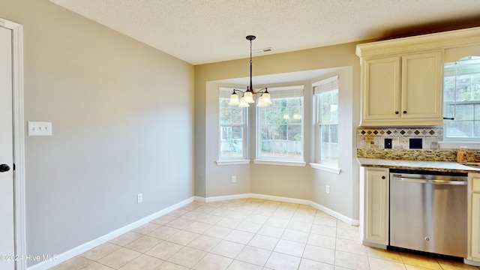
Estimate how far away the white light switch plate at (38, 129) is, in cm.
202.1
